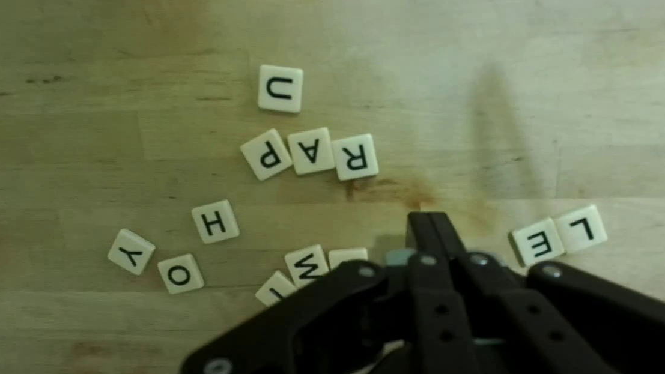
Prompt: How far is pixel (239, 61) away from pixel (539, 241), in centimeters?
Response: ~15.8 centimeters.

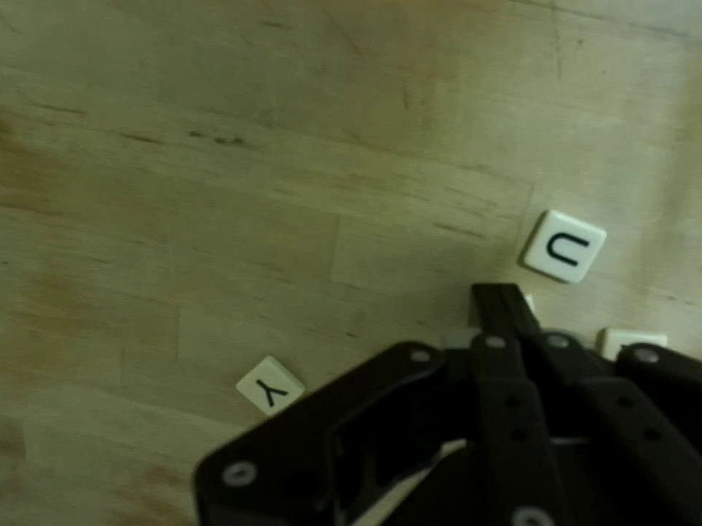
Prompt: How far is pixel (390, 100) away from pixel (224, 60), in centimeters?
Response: ~5.0 centimeters.

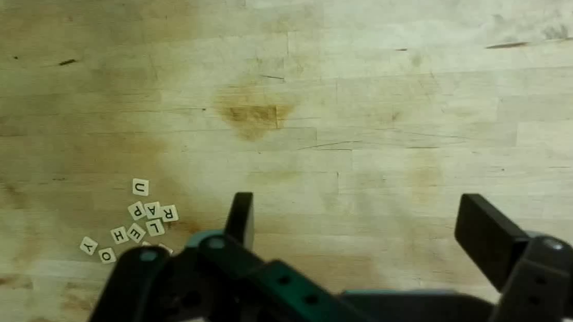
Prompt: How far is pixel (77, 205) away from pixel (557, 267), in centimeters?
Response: ~48.8 centimeters.

